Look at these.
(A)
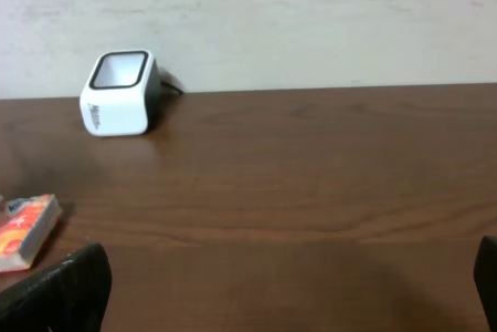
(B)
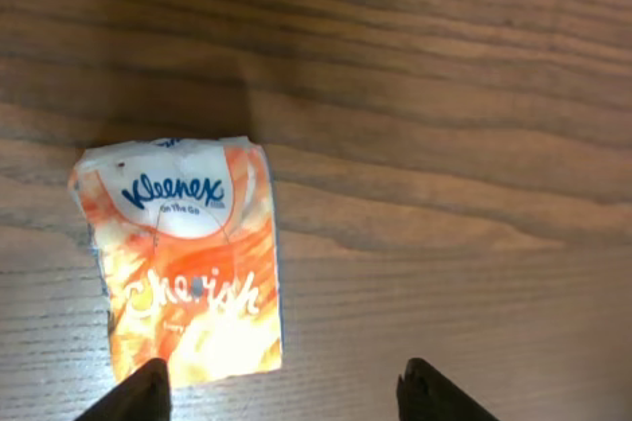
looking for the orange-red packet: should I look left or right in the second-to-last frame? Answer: left
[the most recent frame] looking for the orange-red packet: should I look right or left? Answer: left
